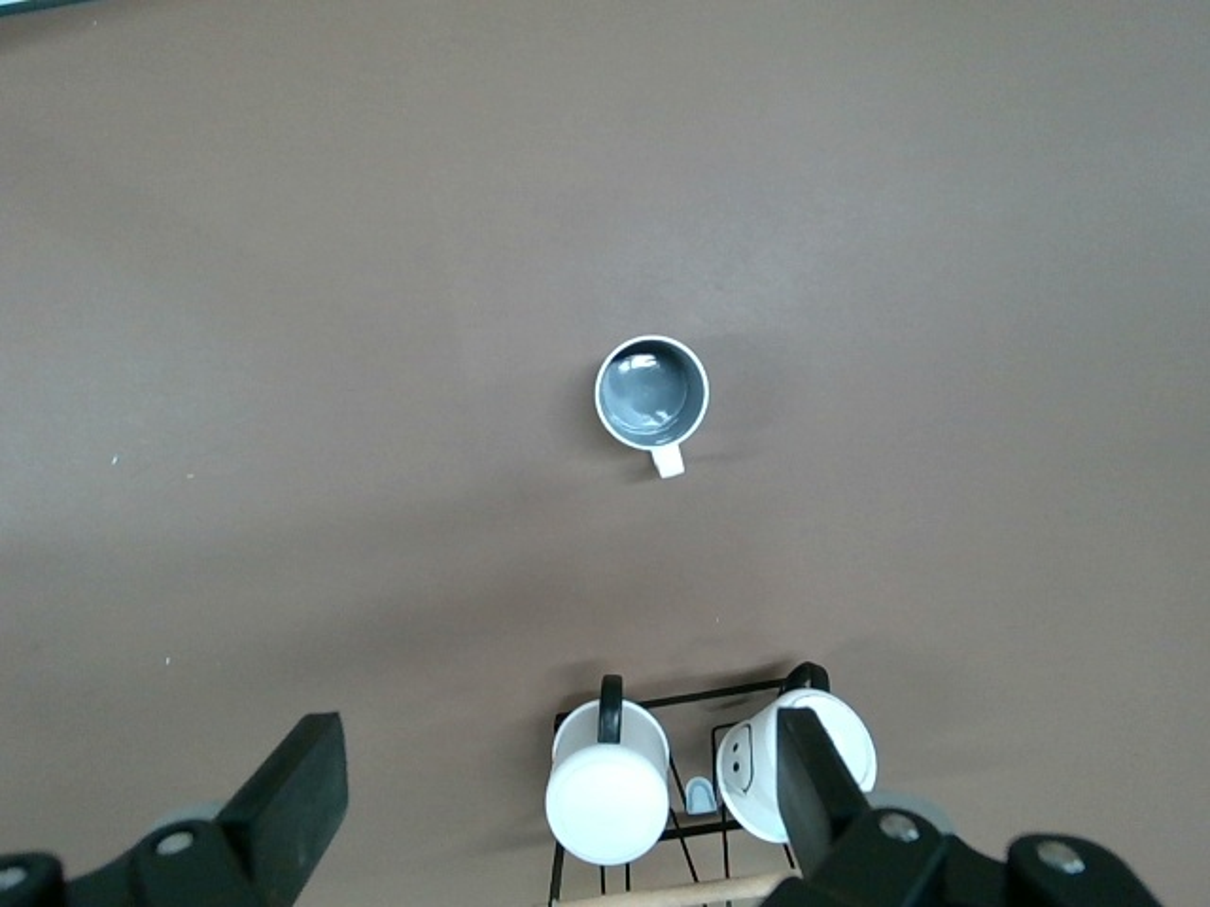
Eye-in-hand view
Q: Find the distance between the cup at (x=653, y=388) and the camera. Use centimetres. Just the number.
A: 58.7
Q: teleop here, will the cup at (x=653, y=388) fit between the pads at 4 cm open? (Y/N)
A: N
